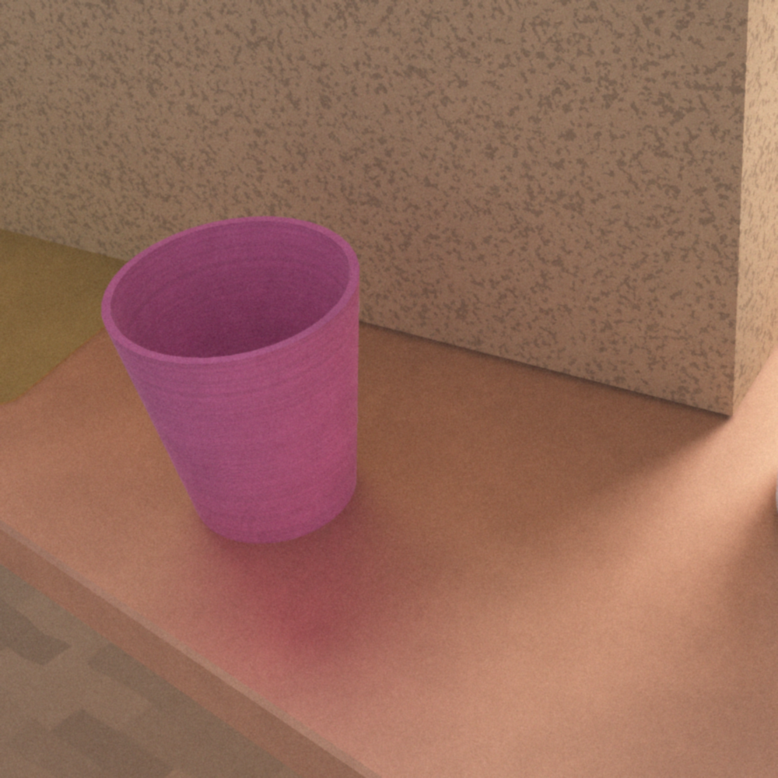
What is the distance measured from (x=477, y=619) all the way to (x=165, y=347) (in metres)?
0.14

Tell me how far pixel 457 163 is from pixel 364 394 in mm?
98

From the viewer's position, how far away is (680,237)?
0.47 meters

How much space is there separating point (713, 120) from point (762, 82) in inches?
0.79

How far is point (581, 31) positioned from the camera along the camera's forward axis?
0.45 meters

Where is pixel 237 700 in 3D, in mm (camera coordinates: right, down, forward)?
(-48, 98, 444)

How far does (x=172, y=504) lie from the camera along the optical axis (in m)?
0.51

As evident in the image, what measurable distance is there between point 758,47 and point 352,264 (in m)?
0.14

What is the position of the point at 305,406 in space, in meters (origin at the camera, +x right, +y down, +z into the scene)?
(-0.026, 0.006, 0.448)

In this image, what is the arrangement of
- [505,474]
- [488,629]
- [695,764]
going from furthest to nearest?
[505,474] > [488,629] > [695,764]

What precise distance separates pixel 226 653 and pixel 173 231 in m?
0.23

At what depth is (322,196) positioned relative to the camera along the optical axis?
0.55m

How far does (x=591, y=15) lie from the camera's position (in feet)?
1.46

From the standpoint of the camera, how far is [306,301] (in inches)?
19.52

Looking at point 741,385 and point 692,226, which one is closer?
point 692,226

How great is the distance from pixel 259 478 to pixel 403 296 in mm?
129

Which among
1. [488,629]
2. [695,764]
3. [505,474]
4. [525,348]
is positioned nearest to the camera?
[695,764]

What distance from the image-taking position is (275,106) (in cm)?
53.9

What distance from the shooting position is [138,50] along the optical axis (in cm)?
56.0

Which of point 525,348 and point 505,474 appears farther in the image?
point 525,348

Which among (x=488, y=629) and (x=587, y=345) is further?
(x=587, y=345)

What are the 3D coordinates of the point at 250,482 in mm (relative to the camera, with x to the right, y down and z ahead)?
(-46, 31, 464)

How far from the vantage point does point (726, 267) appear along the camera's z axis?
0.47 metres
